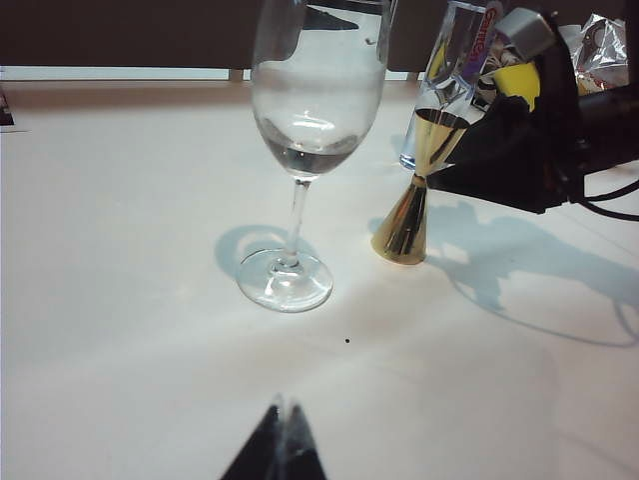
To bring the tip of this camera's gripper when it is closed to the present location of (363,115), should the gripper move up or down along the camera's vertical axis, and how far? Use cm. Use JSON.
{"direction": "up", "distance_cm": 10.9}

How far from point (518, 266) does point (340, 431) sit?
0.259 meters

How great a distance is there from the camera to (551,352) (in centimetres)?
33.7

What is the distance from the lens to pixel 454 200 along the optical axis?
51.7cm

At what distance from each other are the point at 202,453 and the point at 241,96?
1.798 feet

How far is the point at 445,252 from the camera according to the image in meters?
0.424

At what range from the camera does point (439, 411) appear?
274mm

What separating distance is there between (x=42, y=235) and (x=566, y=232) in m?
0.503

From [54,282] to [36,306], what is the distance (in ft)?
0.075

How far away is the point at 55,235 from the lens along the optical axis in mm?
340

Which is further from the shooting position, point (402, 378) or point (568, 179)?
point (568, 179)

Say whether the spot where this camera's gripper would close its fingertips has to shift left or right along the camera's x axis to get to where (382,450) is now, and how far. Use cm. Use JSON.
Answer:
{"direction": "right", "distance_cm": 3.9}

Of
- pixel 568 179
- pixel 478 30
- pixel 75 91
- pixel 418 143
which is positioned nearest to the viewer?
pixel 568 179

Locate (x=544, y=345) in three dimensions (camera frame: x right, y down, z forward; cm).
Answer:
(16.3, 7.8, 34.2)

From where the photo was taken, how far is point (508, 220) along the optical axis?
0.501 metres

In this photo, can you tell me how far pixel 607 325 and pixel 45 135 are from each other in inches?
21.83

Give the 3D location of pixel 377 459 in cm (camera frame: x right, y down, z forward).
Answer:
(2.6, 11.5, 24.1)

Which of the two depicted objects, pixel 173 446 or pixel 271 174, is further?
pixel 271 174

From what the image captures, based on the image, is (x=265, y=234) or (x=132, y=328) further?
(x=265, y=234)

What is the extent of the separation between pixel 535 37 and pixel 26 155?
1.440 feet

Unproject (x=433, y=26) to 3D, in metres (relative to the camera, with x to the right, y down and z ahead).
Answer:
(0.200, -0.405, 0.859)

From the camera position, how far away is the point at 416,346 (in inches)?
12.41

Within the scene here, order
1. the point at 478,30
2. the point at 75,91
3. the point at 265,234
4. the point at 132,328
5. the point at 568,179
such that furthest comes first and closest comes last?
the point at 75,91
the point at 478,30
the point at 265,234
the point at 568,179
the point at 132,328

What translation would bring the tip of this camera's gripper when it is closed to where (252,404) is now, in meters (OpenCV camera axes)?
(-0.033, 0.053, 0.159)

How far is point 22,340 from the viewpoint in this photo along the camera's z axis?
261 mm

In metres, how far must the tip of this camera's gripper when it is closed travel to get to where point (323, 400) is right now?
0.179

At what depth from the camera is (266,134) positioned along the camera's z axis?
261 millimetres
